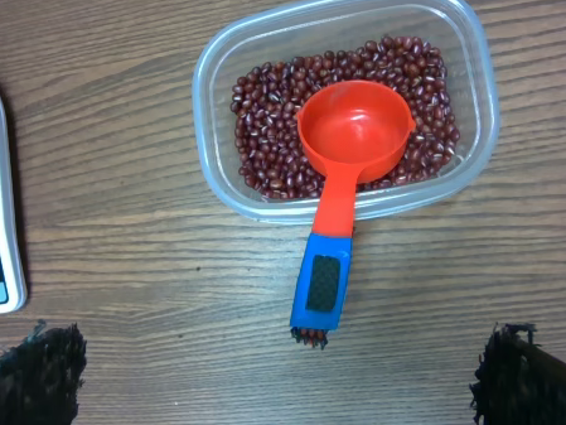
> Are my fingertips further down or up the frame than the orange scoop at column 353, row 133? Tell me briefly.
In the frame, the fingertips appear further down.
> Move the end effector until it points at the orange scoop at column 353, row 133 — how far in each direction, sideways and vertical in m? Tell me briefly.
Translate 0.041 m to the right and 0.003 m up.
